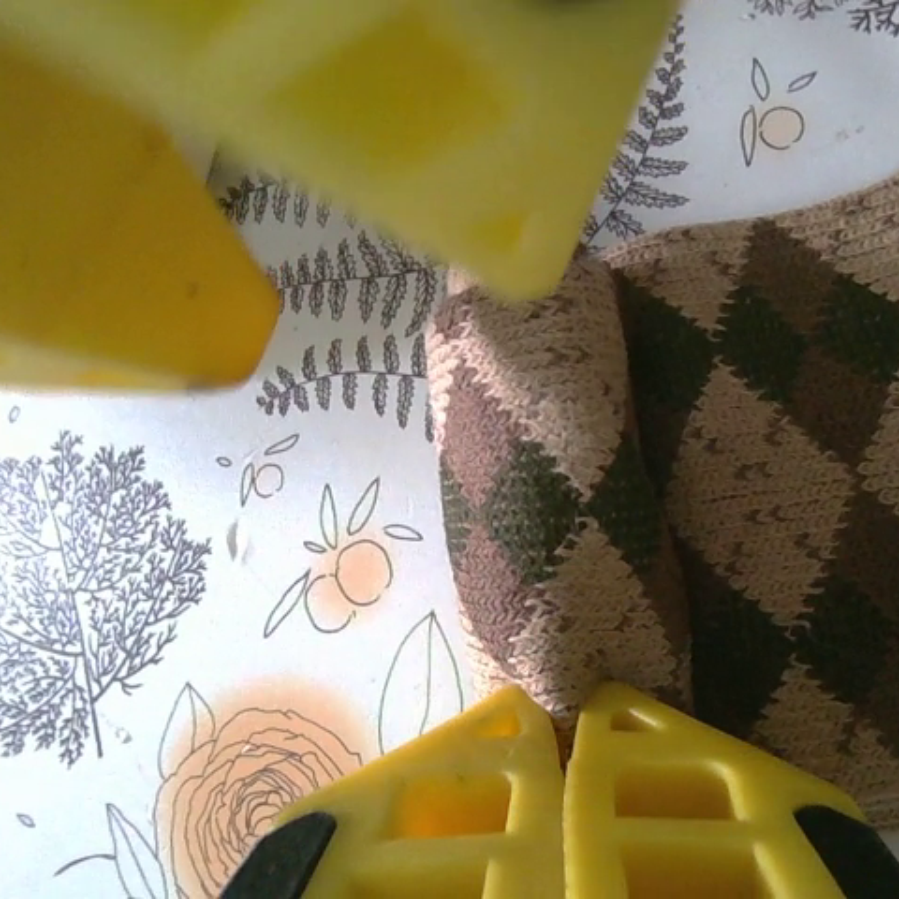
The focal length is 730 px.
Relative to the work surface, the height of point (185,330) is 4.9 cm.
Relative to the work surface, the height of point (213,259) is 4.7 cm.
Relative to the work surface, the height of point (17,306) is 6.4 cm.
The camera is 11.4 cm above the work surface.
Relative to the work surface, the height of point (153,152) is 5.4 cm.
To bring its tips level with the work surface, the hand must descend 1.8 cm.
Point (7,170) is 6.6 cm above the work surface.
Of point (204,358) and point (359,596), point (359,596) is lower.
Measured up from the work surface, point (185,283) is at 5.0 cm.
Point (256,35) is 8.8 cm above the work surface.
